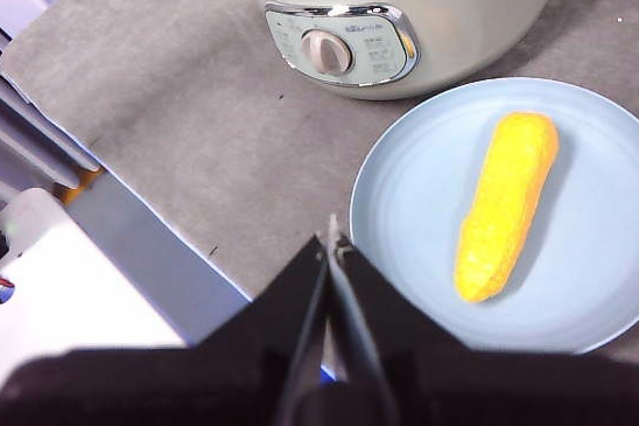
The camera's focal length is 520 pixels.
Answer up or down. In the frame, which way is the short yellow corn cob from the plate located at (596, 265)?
up
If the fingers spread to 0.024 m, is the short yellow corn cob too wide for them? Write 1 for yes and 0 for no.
1
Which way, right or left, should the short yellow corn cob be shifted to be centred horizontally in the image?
left
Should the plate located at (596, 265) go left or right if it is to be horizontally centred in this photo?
left
